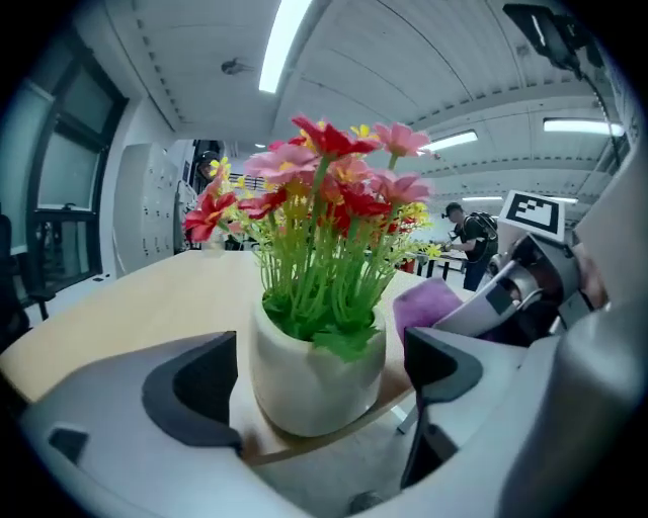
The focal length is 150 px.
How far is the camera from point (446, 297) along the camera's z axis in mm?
130

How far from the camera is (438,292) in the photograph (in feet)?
0.446

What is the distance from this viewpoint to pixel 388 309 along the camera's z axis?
305 millimetres

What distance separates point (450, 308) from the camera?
12.2 cm
